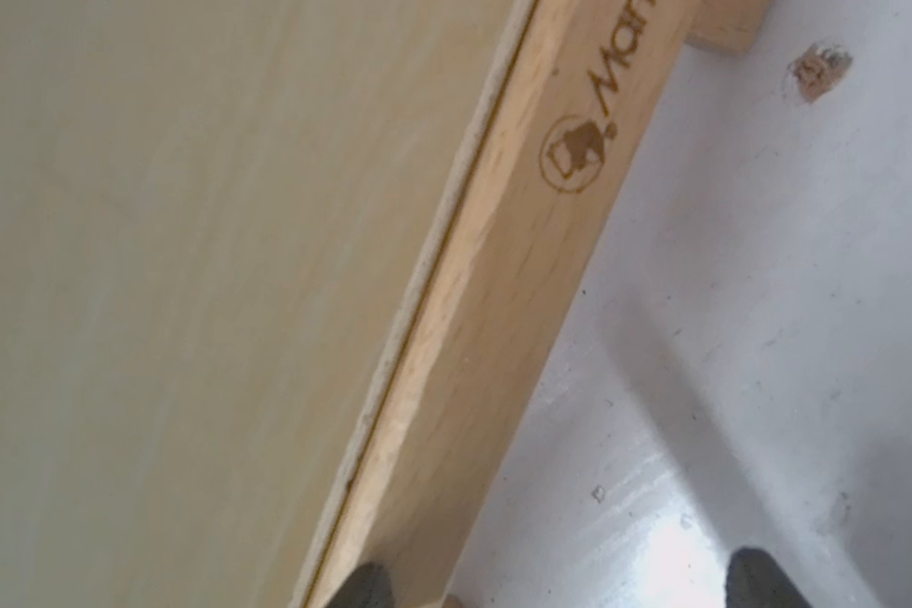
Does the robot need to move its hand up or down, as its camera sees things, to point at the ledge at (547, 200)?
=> up
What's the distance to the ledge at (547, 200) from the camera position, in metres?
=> roughly 0.089m
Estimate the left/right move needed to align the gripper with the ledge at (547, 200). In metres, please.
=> 0.002m right
